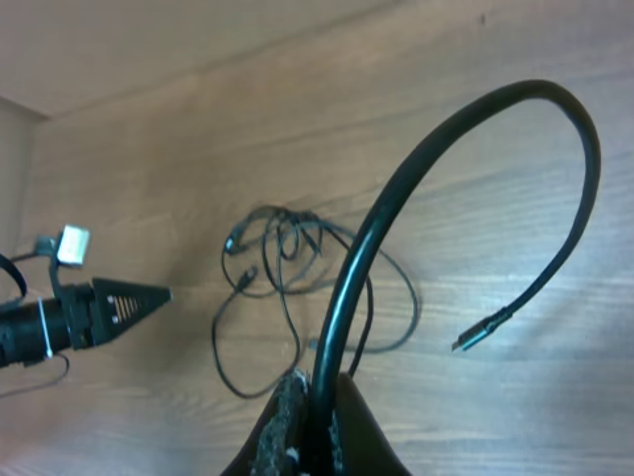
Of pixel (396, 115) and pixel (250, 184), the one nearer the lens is pixel (396, 115).
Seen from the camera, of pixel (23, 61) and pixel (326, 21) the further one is pixel (23, 61).
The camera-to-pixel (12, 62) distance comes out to 0.776m.
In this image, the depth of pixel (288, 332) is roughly 0.576m.
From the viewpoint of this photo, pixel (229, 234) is 0.655m away.
